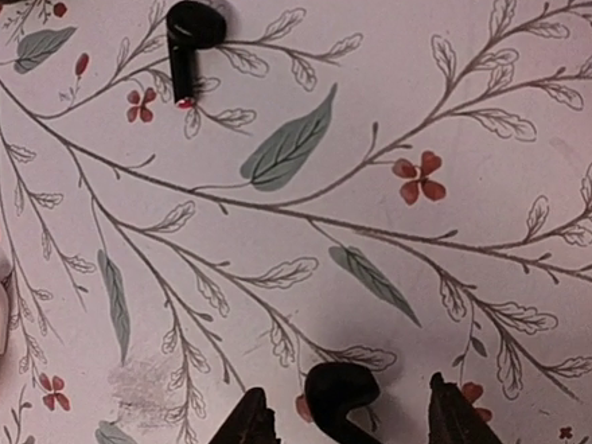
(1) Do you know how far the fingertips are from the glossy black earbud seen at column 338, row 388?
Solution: 1.0 centimetres
